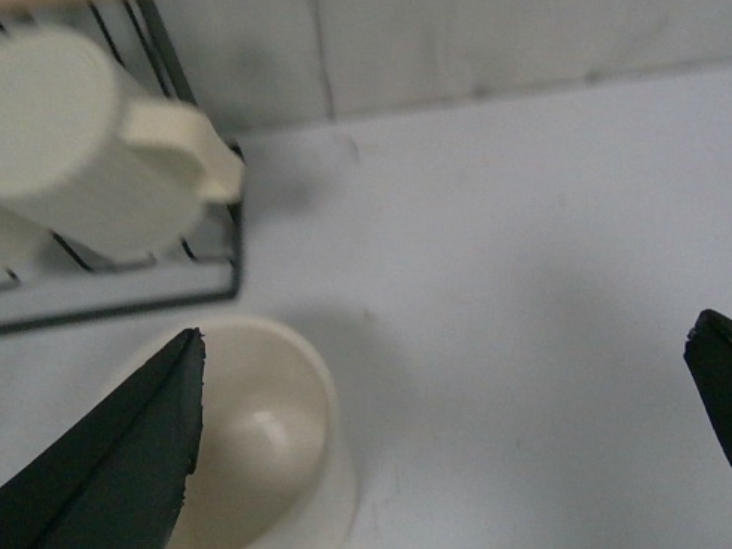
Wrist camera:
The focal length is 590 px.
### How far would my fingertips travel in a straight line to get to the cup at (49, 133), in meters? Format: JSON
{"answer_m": 0.181}

